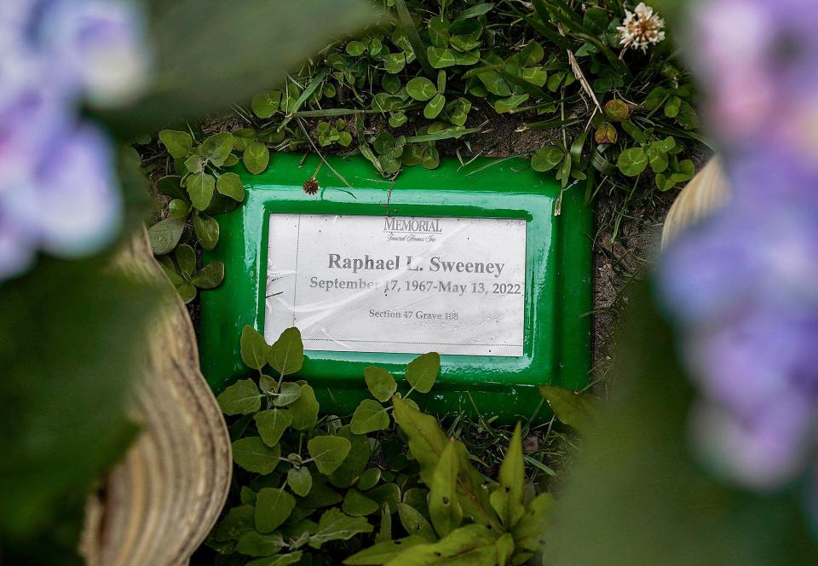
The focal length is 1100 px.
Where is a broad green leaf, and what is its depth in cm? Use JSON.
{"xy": [432, 453], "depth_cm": 37.9}
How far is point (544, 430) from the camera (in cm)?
46.4
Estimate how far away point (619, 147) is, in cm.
46.9
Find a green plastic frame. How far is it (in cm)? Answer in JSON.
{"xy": [417, 198], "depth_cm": 45.5}
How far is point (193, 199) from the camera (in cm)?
44.8
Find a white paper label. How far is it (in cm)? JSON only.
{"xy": [397, 283], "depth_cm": 45.0}
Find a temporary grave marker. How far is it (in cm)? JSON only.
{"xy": [411, 280], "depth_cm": 45.0}
